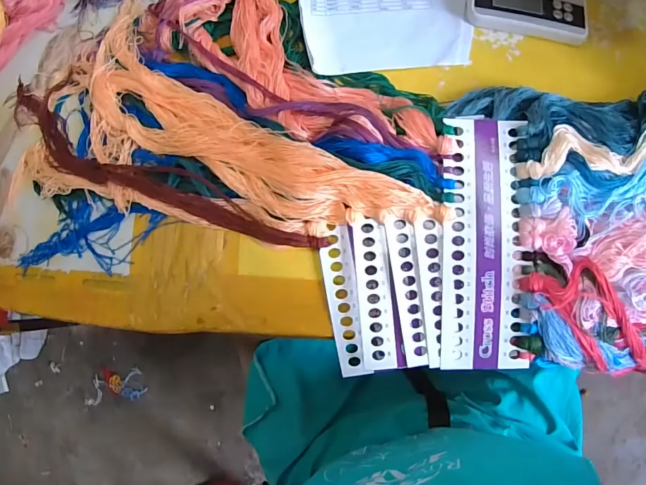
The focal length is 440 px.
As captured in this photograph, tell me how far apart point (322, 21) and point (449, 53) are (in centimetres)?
15.1

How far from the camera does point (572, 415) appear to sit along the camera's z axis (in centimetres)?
46.8

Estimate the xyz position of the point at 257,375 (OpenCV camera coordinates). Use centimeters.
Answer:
(-9.1, 17.7, 56.5)

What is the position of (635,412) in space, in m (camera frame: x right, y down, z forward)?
(0.854, 0.503, 0.930)

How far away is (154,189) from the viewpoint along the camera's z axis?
44.5 cm

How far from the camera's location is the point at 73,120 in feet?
1.613

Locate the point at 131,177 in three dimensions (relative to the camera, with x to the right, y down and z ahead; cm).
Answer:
(-21.4, -6.8, 44.7)

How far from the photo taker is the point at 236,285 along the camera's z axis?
439 mm

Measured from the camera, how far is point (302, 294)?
429 mm

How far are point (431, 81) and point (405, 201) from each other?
15.7 cm

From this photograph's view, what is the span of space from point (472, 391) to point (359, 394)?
146mm

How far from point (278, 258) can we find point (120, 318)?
0.196m

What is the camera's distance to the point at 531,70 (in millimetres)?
436

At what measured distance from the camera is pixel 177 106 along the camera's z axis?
45.6 cm

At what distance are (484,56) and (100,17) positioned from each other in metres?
0.538

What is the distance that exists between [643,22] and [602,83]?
15.9cm

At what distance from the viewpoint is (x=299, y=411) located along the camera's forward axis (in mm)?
535

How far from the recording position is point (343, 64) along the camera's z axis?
0.456 meters
